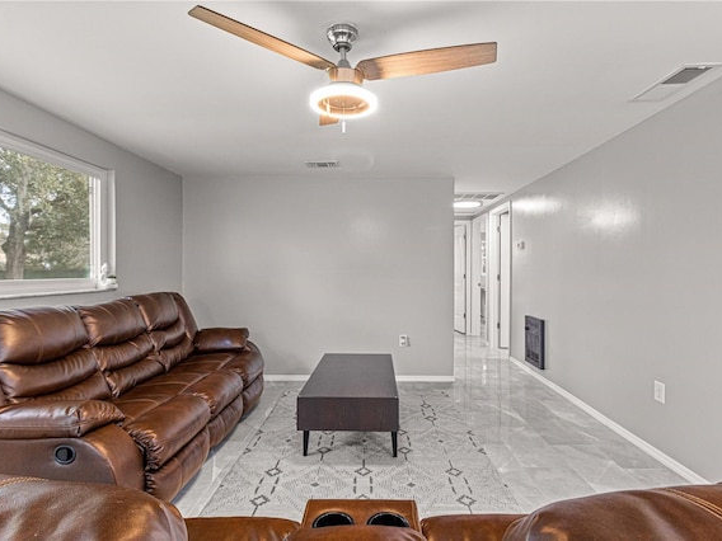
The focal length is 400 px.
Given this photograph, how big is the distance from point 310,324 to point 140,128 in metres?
2.69

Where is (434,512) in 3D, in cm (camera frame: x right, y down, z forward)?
(40, 132, 215)

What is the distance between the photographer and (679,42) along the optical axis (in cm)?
190

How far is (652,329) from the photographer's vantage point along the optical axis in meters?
2.86

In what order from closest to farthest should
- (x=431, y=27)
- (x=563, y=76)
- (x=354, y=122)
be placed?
(x=431, y=27)
(x=563, y=76)
(x=354, y=122)

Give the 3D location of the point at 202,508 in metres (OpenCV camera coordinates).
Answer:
(-0.87, 1.31, 2.21)

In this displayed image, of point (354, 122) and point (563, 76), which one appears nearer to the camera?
point (563, 76)

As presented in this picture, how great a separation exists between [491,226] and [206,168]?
4.56m

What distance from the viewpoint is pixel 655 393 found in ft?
9.27

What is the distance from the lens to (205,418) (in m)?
2.50

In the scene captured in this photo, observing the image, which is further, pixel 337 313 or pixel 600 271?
pixel 337 313

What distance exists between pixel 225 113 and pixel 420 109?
139 cm

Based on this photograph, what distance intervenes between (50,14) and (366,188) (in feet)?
11.1

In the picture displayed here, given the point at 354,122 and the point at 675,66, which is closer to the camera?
the point at 675,66

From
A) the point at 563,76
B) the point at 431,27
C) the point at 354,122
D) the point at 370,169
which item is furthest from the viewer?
the point at 370,169

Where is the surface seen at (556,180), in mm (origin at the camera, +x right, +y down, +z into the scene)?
(2160, -991, 4350)

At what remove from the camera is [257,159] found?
4155 mm

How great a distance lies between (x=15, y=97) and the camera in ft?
8.64

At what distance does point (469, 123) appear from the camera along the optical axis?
3.02 m

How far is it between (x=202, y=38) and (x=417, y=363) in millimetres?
3926

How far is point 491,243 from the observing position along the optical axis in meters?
6.76

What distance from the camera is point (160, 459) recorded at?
206 cm

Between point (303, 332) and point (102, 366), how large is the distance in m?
2.42
